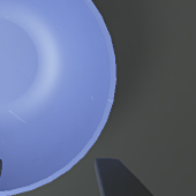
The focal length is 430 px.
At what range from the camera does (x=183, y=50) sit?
10.88 inches

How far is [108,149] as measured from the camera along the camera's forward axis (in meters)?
0.291

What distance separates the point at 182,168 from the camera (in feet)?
0.998

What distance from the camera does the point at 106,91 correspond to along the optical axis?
0.235m

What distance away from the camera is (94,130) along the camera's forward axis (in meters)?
0.240
